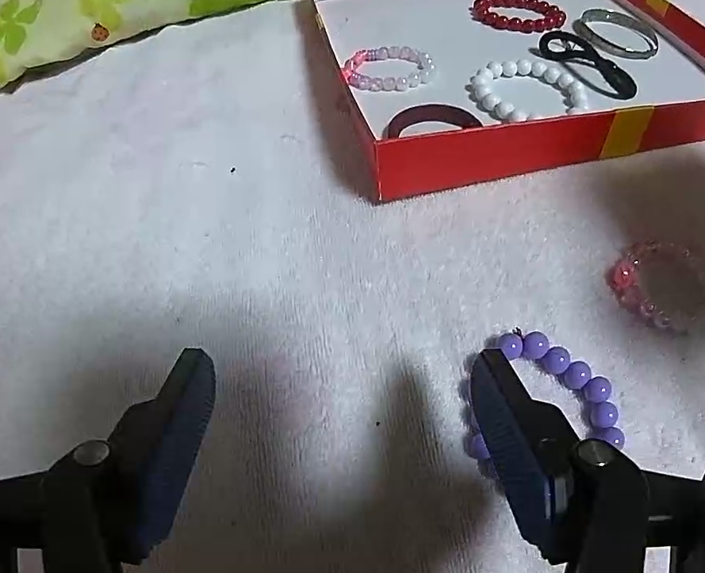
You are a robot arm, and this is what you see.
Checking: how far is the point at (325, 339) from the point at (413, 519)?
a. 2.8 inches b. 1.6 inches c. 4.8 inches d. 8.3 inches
a. 2.8 inches
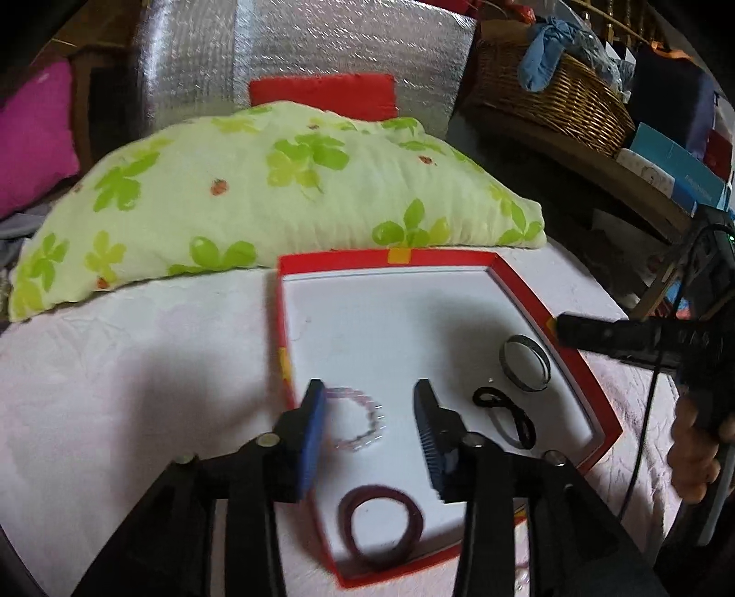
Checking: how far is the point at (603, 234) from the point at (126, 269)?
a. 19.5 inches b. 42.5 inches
b. 42.5 inches
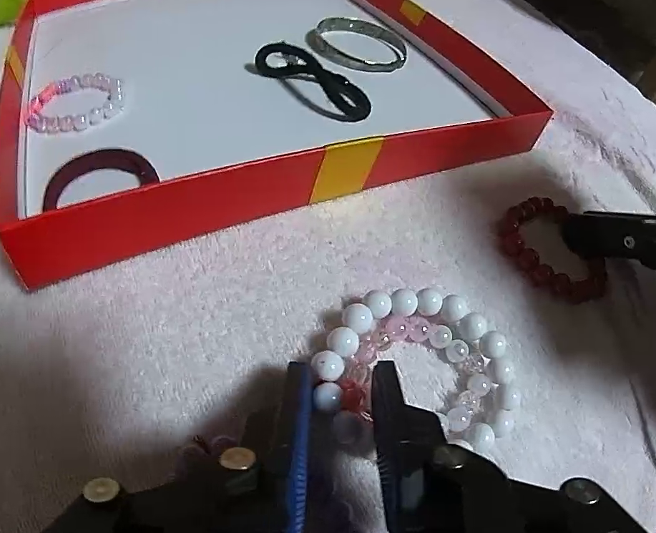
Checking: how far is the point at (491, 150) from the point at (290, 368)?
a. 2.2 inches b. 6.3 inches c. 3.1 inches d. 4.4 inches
b. 6.3 inches
